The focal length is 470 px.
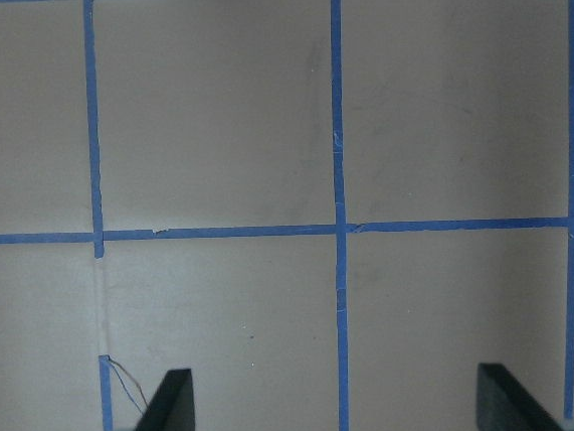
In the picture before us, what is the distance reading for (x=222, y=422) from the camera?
0.494 m

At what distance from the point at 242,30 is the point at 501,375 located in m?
0.410

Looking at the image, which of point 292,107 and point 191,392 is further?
point 292,107

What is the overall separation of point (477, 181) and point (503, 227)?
5.3 centimetres

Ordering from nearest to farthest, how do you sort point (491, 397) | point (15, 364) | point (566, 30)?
point (491, 397) → point (566, 30) → point (15, 364)

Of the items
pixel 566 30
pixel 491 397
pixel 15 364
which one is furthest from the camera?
pixel 15 364

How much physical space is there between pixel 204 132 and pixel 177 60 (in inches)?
2.93

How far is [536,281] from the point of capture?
476 millimetres

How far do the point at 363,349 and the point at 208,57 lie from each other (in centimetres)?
33.4

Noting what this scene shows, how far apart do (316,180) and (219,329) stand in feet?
0.598

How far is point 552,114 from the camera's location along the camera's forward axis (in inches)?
18.15

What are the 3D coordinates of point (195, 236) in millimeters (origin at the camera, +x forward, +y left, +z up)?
(477, 93, -21)

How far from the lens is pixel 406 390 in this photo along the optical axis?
48.8cm

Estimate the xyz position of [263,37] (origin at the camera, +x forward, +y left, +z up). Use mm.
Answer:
(459, 23, 175)

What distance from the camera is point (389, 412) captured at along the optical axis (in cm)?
49.0

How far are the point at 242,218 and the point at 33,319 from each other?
0.787ft

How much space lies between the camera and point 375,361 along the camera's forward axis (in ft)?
1.593

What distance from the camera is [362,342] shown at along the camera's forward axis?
1.588 ft

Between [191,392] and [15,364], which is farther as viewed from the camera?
[15,364]

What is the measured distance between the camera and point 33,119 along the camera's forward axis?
1.539ft

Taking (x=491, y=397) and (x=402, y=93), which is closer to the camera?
(x=491, y=397)

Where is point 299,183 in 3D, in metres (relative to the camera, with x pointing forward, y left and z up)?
(0.471, -0.012, 0.032)

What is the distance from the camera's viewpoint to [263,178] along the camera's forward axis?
47.1 centimetres
